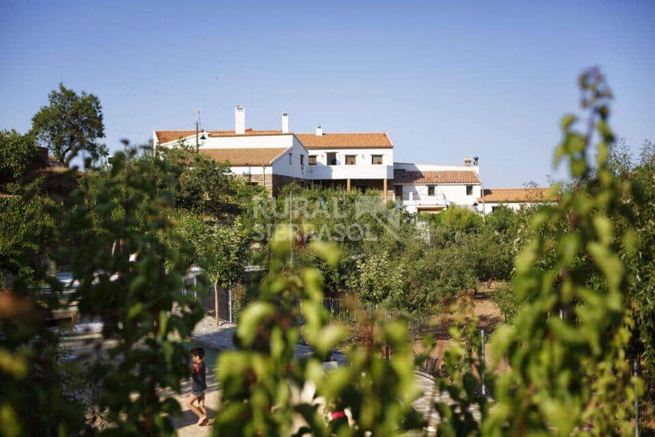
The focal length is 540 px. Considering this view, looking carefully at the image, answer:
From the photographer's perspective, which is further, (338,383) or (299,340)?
(299,340)

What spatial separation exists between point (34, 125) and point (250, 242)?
1069 inches

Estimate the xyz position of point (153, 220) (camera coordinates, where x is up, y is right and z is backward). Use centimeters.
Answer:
(-1, -65, -203)

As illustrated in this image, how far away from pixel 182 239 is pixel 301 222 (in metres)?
0.59

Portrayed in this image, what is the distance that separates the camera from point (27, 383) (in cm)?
137

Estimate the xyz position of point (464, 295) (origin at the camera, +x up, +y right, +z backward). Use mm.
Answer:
(-478, 848, -3344)

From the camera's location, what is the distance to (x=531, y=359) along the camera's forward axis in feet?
4.14

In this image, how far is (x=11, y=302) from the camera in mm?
1742

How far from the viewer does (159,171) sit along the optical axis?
2.10 meters

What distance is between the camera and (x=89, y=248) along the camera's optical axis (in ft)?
6.34

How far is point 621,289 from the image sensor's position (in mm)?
1159

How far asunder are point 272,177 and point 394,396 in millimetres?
33434

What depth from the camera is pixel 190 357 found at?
179cm

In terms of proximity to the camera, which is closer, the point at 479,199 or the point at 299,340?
the point at 299,340

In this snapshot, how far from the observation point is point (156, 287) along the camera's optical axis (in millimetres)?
1713

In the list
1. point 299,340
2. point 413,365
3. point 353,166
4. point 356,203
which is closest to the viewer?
point 413,365

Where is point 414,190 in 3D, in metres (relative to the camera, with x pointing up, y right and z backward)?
(2.42, 7.43, -46.31)

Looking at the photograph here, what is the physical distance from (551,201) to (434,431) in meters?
4.92

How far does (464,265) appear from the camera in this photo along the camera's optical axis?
16750 mm

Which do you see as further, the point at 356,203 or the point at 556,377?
the point at 356,203

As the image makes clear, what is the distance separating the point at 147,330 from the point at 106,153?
44.1 inches

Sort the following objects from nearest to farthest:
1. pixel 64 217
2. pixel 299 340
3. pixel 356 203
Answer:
pixel 64 217, pixel 299 340, pixel 356 203

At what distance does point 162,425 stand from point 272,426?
55cm
